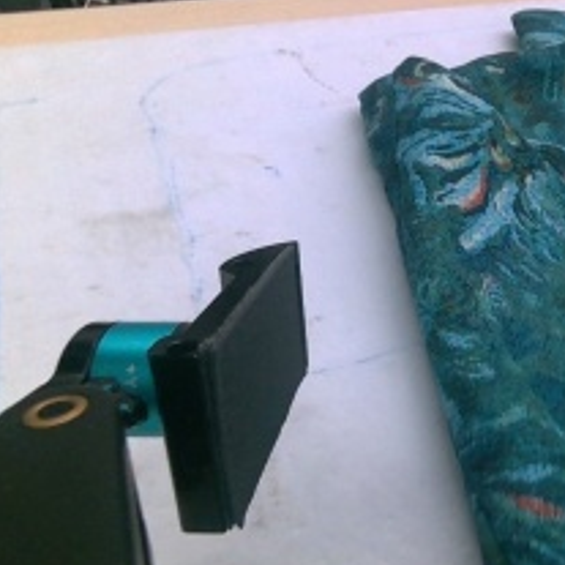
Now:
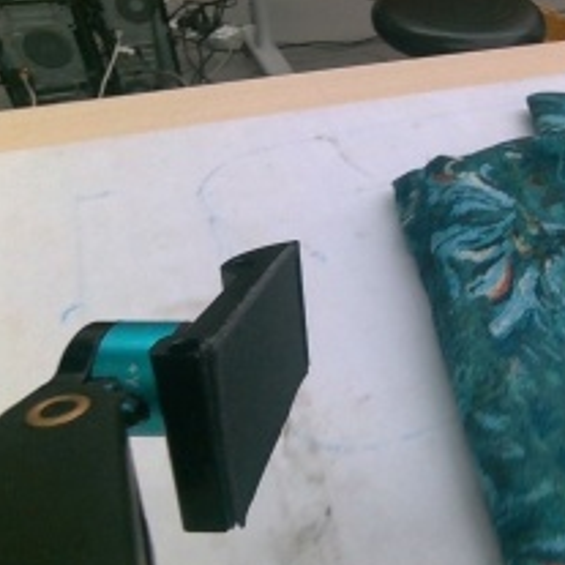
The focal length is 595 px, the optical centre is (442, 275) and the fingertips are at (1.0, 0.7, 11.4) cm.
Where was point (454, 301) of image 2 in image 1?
[420, 209]
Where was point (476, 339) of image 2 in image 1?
[443, 251]
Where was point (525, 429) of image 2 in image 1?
[496, 349]
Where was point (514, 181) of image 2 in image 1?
[494, 96]
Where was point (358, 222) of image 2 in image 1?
[320, 137]
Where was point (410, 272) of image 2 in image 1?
[373, 187]
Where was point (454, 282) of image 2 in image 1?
[420, 189]
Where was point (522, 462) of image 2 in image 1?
[492, 384]
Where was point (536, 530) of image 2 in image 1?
[504, 459]
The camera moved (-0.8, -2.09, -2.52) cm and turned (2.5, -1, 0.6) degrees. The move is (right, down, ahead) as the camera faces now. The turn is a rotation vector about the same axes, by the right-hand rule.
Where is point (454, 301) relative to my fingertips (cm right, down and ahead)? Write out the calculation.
Match in image 1: (420, 209)
Lens distortion: small
With the camera's turn undone = (420, 209) rotated by (-2.5, 1, -0.6) degrees = (430, 235)
Disparity in y = 235 - 301 = -66 px
Pixels from centre = 235 - 275 = -40 px
Depth = (focal length * move down - pixels from centre * move ahead) / disparity = (595 * (-2.09) - (-40) * (-2.52)) / (-66) = (-1243.55 - 100.8) / (-66) = -1344.35 / (-66) = 20.4 cm
Right of the camera = (x - centre x) * depth / focal length = (454 - 442) * 20.4 / 595 = 0.4 cm
Down from the camera = (y - centre y) * depth / focal length = (301 - 275) * 20.4 / 595 = 0.9 cm
From the fingertips = (right, down, depth) - fingertips = (0.4, 0.9, 20.4) - (1.0, 0.7, 11.4) = (-0.6, 0.2, 9.0) cm
Between the fingers? no
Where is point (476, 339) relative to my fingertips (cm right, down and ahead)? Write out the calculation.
Match in image 1: (443, 251)
Lens distortion: small
With the camera's turn undone = (443, 251) rotated by (-2.5, 1, -0.6) degrees = (453, 277)
Disparity in y = 277 - 339 = -62 px
Pixels from centre = 277 - 275 = 2 px
Depth = (focal length * move down - pixels from centre * move ahead) / disparity = (595 * (-2.09) - 2 * (-2.52)) / (-62) = (-1243.55 - (-5.04)) / (-62) = -1238.51 / (-62) = 20.0 cm
Right of the camera = (x - centre x) * depth / focal length = (476 - 442) * 20.0 / 595 = 1.1 cm
Down from the camera = (y - centre y) * depth / focal length = (339 - 275) * 20.0 / 595 = 2.2 cm
From the fingertips = (right, down, depth) - fingertips = (1.1, 2.2, 20.0) - (1.0, 0.7, 11.4) = (0.1, 1.5, 8.6) cm
Between the fingers? no
